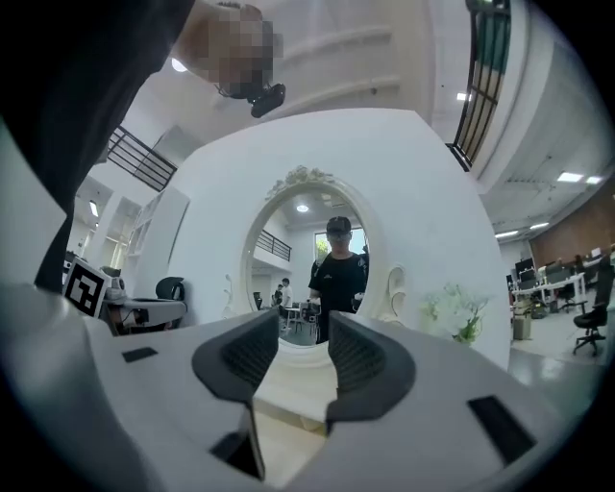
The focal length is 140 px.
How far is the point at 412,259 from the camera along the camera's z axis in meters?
0.338

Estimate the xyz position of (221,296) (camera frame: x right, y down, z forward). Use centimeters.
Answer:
(-37.3, 23.4, 55.9)

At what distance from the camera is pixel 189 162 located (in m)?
1.992

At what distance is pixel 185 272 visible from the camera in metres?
0.750

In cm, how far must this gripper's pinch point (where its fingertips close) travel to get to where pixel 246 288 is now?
48.4

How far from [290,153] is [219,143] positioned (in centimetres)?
159.7

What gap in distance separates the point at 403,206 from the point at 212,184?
50.67 inches

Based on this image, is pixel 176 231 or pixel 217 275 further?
pixel 176 231

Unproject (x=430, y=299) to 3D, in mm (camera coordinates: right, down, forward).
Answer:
(257, 118, 238)

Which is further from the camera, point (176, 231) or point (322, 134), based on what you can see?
point (176, 231)

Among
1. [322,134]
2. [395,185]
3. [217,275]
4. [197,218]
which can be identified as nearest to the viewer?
[395,185]

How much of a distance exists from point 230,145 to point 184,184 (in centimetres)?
88.7

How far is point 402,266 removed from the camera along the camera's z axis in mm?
328

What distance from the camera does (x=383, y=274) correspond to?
1.100 feet

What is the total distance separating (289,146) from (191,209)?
961 millimetres

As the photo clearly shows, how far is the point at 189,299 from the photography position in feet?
2.179

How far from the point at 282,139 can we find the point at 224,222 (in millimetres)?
653

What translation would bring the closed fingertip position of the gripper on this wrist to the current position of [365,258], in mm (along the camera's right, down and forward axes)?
(177, -6, 296)

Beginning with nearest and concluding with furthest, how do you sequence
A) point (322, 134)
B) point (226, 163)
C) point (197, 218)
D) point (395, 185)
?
point (395, 185), point (322, 134), point (197, 218), point (226, 163)

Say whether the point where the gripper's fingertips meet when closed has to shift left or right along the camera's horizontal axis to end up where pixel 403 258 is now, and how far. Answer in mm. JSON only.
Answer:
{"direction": "right", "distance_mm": 266}

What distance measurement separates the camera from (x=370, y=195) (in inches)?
17.72

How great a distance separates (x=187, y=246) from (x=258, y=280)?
70.4cm

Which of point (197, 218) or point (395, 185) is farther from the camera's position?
point (197, 218)

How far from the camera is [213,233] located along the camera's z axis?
728 millimetres

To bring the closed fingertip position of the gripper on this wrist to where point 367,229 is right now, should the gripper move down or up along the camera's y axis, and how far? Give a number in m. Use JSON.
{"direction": "up", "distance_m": 0.092}

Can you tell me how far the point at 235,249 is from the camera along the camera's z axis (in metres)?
0.589

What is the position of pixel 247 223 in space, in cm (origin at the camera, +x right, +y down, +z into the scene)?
(-25.9, -8.5, 60.2)
